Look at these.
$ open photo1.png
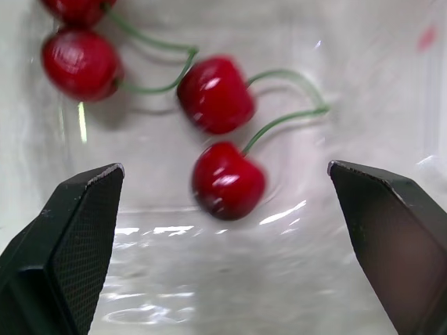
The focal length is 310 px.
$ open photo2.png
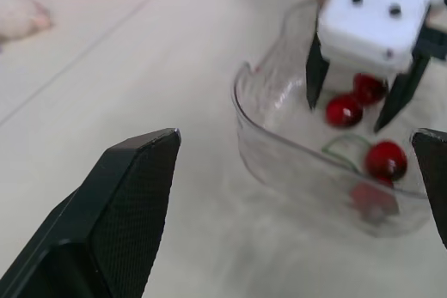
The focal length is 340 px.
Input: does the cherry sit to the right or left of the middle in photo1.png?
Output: left
